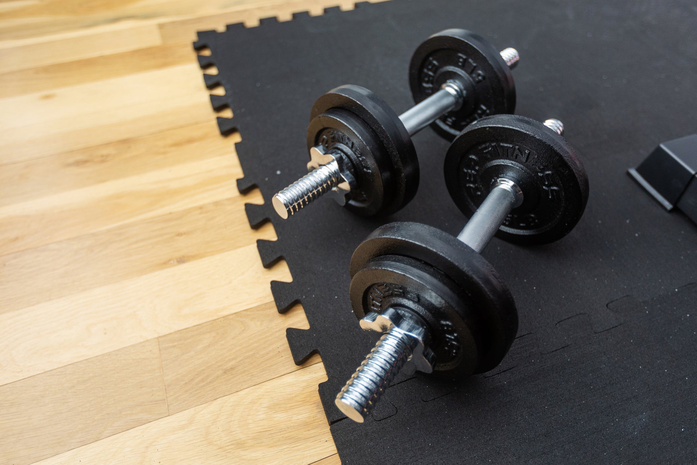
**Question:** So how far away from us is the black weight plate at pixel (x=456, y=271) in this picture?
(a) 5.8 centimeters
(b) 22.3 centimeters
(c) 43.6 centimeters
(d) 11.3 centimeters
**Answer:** c

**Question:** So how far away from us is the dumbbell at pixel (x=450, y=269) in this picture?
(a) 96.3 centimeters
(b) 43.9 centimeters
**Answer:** b

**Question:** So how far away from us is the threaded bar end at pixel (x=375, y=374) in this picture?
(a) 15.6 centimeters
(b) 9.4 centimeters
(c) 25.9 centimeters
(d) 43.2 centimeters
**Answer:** d

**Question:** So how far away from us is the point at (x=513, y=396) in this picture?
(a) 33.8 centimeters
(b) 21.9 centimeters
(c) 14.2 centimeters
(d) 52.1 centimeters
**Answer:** d

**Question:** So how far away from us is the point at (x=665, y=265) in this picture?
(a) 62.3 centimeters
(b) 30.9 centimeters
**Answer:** a

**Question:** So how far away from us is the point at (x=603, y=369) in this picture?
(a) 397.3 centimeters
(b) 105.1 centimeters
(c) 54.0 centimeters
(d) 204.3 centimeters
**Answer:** c

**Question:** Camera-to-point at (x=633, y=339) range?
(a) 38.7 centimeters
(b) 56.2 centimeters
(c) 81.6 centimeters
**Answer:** b

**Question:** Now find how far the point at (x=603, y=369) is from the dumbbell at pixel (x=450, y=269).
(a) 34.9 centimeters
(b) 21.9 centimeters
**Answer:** b

